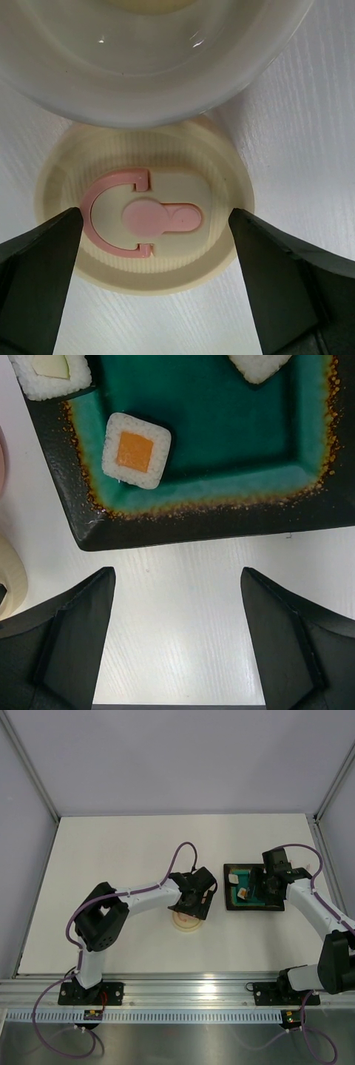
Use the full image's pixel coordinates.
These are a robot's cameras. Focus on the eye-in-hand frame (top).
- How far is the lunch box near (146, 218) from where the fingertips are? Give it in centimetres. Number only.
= 0.7
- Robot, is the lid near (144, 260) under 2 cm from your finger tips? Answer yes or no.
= no
